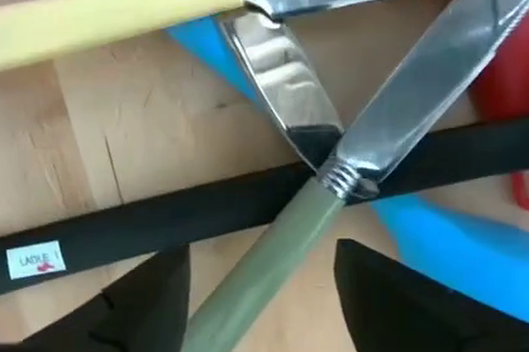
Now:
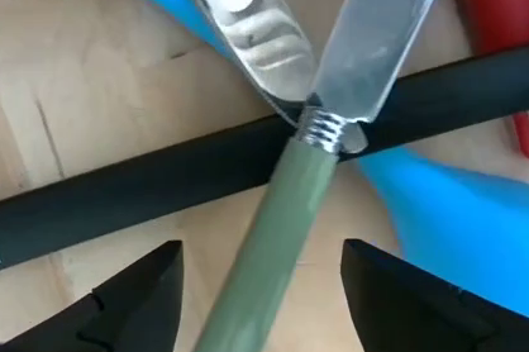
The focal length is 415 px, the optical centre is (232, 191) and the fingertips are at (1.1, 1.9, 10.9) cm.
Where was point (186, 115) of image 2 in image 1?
[226, 157]
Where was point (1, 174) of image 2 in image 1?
[72, 196]
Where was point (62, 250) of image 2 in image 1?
[117, 262]
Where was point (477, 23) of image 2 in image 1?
[482, 95]
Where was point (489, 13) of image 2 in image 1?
[491, 87]
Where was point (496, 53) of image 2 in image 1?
[495, 123]
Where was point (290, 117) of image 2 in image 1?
[314, 166]
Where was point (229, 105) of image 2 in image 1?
[262, 151]
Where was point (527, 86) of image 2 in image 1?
[518, 151]
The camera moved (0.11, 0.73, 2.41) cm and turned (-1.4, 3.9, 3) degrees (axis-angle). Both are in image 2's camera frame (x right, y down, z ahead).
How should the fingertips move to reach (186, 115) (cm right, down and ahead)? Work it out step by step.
In image 1: (226, 157)
Lens distortion: small
With the camera's turn undone = (226, 157) rotated by (1.4, -3.9, -3) degrees = (196, 148)
Shift in y = 148 - 115 = 33 px
Pixels from centre = 148 - 191 = -43 px
Depth = (focal length * move down - pixels from centre * move ahead) / shift = (415 * 0.73 - (-43) * 2.41) / 33 = (302.95 - (-103.63)) / 33 = 406.58 / 33 = 12.3 cm
Right of the camera = (x - centre x) * depth / focal length = (186 - 232) * 12.3 / 415 = -1.4 cm
Down from the camera = (y - centre y) * depth / focal length = (115 - 191) * 12.3 / 415 = -2.3 cm
Offset = (right, down, depth) - fingertips = (-1.4, -2.3, 12.3) - (1.1, 1.9, 10.9) = (-2.5, -4.2, 1.4) cm
Would closing now pinch that exact spot? no
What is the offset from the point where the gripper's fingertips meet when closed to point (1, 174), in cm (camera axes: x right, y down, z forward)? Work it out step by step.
In image 1: (72, 196)
Lens distortion: small
With the camera's turn undone = (72, 196) rotated by (1.4, -3.9, -3) degrees = (39, 195)
Shift in x = 39 - 1 = 38 px
Pixels from centre = 39 - 232 = -193 px
Depth = (focal length * move right - pixels from centre * move ahead) / shift = (415 * 0.11 - (-193) * 2.41) / 38 = (45.65 - (-465.13)) / 38 = 510.78 / 38 = 13.4 cm
Right of the camera = (x - centre x) * depth / focal length = (1 - 232) * 13.4 / 415 = -7.5 cm
Down from the camera = (y - centre y) * depth / focal length = (174 - 191) * 13.4 / 415 = -0.5 cm
Offset = (right, down, depth) - fingertips = (-7.5, -0.5, 13.4) - (1.1, 1.9, 10.9) = (-8.6, -2.4, 2.5) cm
Would closing now pinch that exact spot? no
